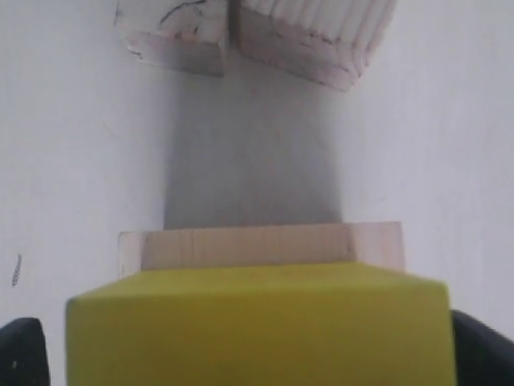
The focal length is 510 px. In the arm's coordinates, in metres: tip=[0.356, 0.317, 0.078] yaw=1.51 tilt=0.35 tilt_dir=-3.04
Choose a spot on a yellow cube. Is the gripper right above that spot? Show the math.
Yellow cube: pixel (312, 369)
Going straight down, the gripper lands at: (238, 352)
Gap right in the image ≈ 0.012 m
Gap up in the image ≈ 0.009 m, ignoring height (the point only appears below the landing spot because of the viewpoint)
Image right, in the arm's axes = (cos(yaw), sin(yaw)) = (cos(1.51), sin(1.51)) = (0.061, 0.998)
Image up, in the arm's axes = (-sin(yaw), cos(yaw)) = (-0.998, 0.061)
Move = gap right × image right + gap up × image up = 0.012 × (0.061, 0.998) + 0.009 × (-0.998, 0.061) = (-0.008, 0.013) m
Goal = tip + move = (0.356, 0.317) + (-0.008, 0.013) = (0.348, 0.330) m
Distance to move = √((-0.008)² + 0.013²) = 0.015 m
Lined up (within 0.02 m)? 0.015 < 0.02, so yes
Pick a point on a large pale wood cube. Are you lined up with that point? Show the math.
Large pale wood cube: pixel (318, 30)
Going straight down, the gripper lands at: (238, 352)
Gap right in the image ≈ 0.024 m
Gap up in the image ≈ 0.094 m
Image right, in the arm's axes = (cos(yaw), sin(yaw)) = (cos(1.51), sin(1.51)) = (0.061, 0.998)
Image up, in the arm's axes = (-sin(yaw), cos(yaw)) = (-0.998, 0.061)
Move = gap right × image right + gap up × image up = 0.024 × (0.061, 0.998) + 0.094 × (-0.998, 0.061) = (-0.092, 0.030) m
Goal = tip + move = (0.356, 0.317) + (-0.092, 0.030) = (0.264, 0.347) m
Distance to move = √((-0.092)² + 0.030²) = 0.097 m
Lined up (within 0.02 m)? 0.097 ≥ 0.02, so no
